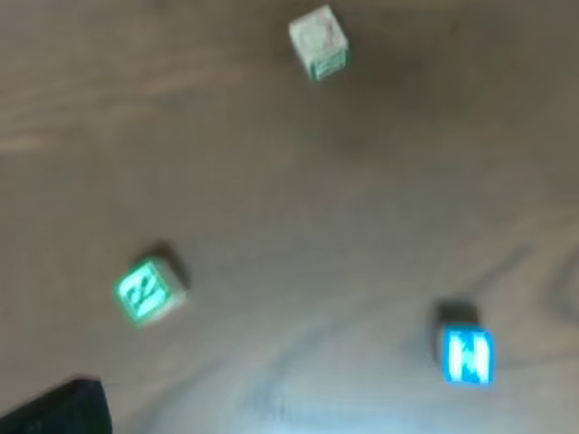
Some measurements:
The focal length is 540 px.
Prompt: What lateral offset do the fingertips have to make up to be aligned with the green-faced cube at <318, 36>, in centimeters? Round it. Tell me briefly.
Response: Taken left-right from the claw, the green-faced cube at <318, 36> is located 2 cm left.

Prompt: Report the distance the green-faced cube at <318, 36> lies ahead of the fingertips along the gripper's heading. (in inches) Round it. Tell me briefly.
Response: The gripper's remaining advance to be level with the green-faced cube at <318, 36> is 12 in.

